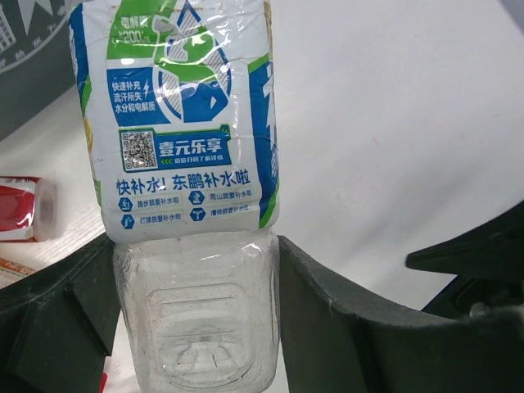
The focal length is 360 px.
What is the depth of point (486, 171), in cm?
49.3
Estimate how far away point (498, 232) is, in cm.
24.0
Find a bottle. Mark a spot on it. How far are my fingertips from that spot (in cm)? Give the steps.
Where the fingertips would meet: pixel (199, 240), depth ≈ 14.9 cm
Bottle: pixel (173, 57), depth ≈ 9.8 cm
Ahead = object depth − fingertip depth = 9.8 − 14.9 = -5.1 cm
Right of the fingertips ≈ -0.6 cm
Down from the fingertips ≈ -5.6 cm
Straight-line distance = √(ahead² + right² + down²) = √((-5.1)² + (-0.6)² + (-5.6)²) = 7.6 cm
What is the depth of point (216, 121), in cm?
10.3
